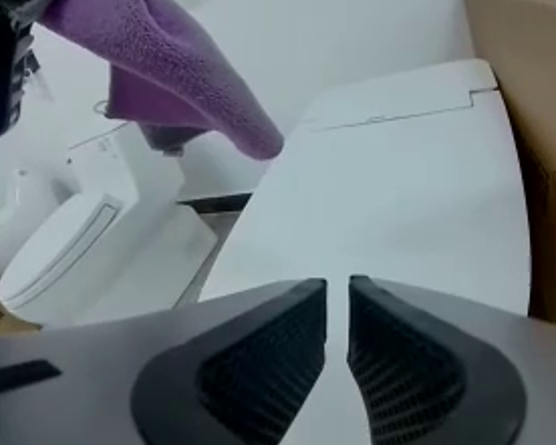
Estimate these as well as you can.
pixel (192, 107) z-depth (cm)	13.8
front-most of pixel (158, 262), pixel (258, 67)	pixel (258, 67)
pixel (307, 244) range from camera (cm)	36.9
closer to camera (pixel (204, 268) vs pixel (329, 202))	pixel (329, 202)
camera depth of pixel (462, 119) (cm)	37.6
